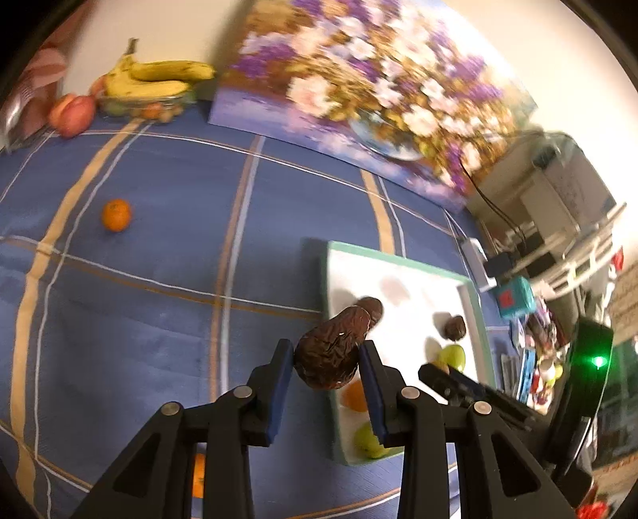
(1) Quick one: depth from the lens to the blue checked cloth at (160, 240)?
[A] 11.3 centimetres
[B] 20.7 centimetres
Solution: [B] 20.7 centimetres
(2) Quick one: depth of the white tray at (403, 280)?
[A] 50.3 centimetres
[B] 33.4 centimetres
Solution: [B] 33.4 centimetres
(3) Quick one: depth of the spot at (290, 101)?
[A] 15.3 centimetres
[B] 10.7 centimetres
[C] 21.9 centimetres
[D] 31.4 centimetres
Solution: [D] 31.4 centimetres
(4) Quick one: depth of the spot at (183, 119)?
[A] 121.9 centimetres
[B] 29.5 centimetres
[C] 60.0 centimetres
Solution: [B] 29.5 centimetres
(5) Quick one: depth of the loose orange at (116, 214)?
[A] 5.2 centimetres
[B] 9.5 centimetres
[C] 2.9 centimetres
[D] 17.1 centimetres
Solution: [D] 17.1 centimetres
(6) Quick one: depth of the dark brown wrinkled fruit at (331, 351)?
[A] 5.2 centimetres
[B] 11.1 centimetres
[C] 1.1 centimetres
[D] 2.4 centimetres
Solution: [B] 11.1 centimetres
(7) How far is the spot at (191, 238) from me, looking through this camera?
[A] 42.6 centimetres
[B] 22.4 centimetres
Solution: [B] 22.4 centimetres
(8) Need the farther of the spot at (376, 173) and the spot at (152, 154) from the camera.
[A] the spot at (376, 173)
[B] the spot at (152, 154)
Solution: [A] the spot at (376, 173)
